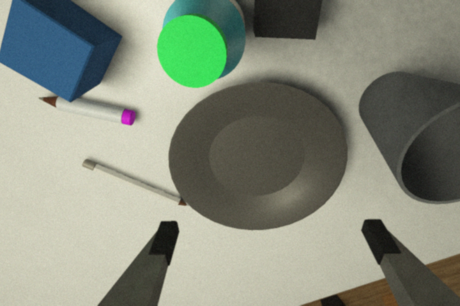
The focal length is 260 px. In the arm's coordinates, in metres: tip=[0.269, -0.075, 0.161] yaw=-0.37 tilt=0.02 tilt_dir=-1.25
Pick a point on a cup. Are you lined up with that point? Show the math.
Cup: pixel (448, 143)
Where the gripper would land: (255, 102)
Offset right in the picture: about 0.172 m
Offset up in the picture: about -0.026 m
Picture right, in the arm's axes = (cos(yaw), sin(yaw)) = (cos(-0.37), sin(-0.37)) = (0.932, -0.362)
Picture up, in the arm's axes = (-sin(yaw), cos(yaw)) = (0.362, 0.932)
Move = offset right * picture right + offset up * picture up = 0.172 * (0.932, -0.362) + (-0.026) * (0.362, 0.932) = (0.151, -0.086) m
New position = tip + move = (0.269, -0.075) + (0.151, -0.086) = (0.420, -0.161) m
Length of the move = sqrt(0.151^2 + (-0.086)^2) = 0.174 m
Lined up (within 0.02 m)? 0.174 >= 0.02, so no
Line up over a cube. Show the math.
Cube: pixel (57, 46)
Where the gripper would land: (255, 102)
Offset right in the picture: about -0.147 m
Offset up in the picture: about 0.063 m
Picture right, in the arm's axes = (cos(yaw), sin(yaw)) = (cos(-0.37), sin(-0.37)) = (0.932, -0.362)
Picture up, in the arm's axes = (-sin(yaw), cos(yaw)) = (0.362, 0.932)
Move = offset right * picture right + offset up * picture up = -0.147 * (0.932, -0.362) + 0.063 * (0.362, 0.932) = (-0.114, 0.112) m
New position = tip + move = (0.269, -0.075) + (-0.114, 0.112) = (0.155, 0.037) m
Length of the move = sqrt((-0.114)^2 + 0.112^2) = 0.160 m
Already lined up (within 0.02 m)? 0.160 >= 0.02, so no
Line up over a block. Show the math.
Block: pixel (286, 18)
Where the gripper would land: (255, 102)
Offset right in the picture: about 0.022 m
Offset up in the picture: about 0.077 m
Picture right, in the arm's axes = (cos(yaw), sin(yaw)) = (cos(-0.37), sin(-0.37)) = (0.932, -0.362)
Picture up, in the arm's axes = (-sin(yaw), cos(yaw)) = (0.362, 0.932)
Move = offset right * picture right + offset up * picture up = 0.022 * (0.932, -0.362) + 0.077 * (0.362, 0.932) = (0.048, 0.064) m
New position = tip + move = (0.269, -0.075) + (0.048, 0.064) = (0.317, -0.011) m
Length of the move = sqrt(0.048^2 + 0.064^2) = 0.080 m
Already lined up (within 0.02 m)? 0.080 >= 0.02, so no
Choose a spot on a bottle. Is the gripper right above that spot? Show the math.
Bottle: pixel (201, 41)
Where the gripper would land: (255, 102)
Offset right in the picture: about -0.028 m
Offset up in the picture: about 0.076 m
Picture right, in the arm's axes = (cos(yaw), sin(yaw)) = (cos(-0.37), sin(-0.37)) = (0.932, -0.362)
Picture up, in the arm's axes = (-sin(yaw), cos(yaw)) = (0.362, 0.932)
Move = offset right * picture right + offset up * picture up = -0.028 * (0.932, -0.362) + 0.076 * (0.362, 0.932) = (0.001, 0.081) m
New position = tip + move = (0.269, -0.075) + (0.001, 0.081) = (0.270, 0.006) m
Length of the move = sqrt(0.001^2 + 0.081^2) = 0.081 m
Lined up (within 0.02 m)? 0.081 >= 0.02, so no
